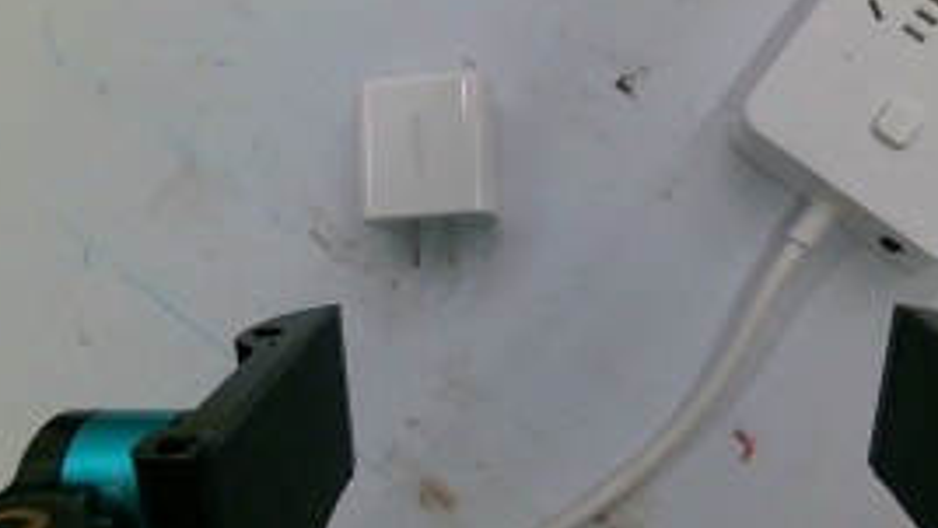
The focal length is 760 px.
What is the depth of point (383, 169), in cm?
26.5
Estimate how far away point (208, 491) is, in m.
0.072
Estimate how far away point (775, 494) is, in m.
0.268
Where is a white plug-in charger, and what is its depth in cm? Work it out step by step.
Pixel: (425, 110)
Endpoints: (362, 174), (491, 163)
Span in pixels = √((491 − 362)² + (174 − 163)²) = 129 px
Actual span ≈ 4.5 cm
Depth = focal length × actual span / span in pixels = 760 × 4.5 / 129 = 26.5 cm
